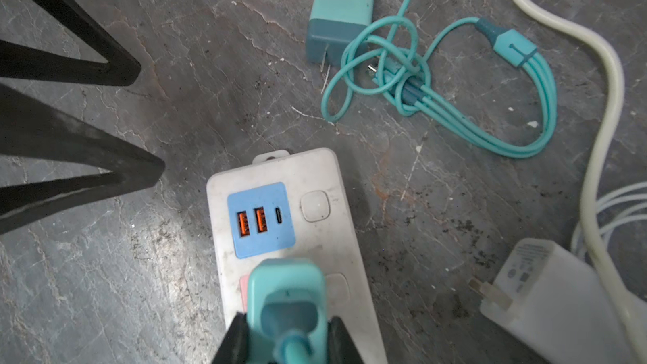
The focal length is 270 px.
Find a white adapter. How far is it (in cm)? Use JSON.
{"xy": [545, 300], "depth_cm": 13.5}
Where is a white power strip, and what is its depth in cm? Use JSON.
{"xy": [281, 196], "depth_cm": 15.3}
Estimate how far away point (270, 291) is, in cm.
8.6
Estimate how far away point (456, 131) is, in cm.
17.8
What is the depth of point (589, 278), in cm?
13.5
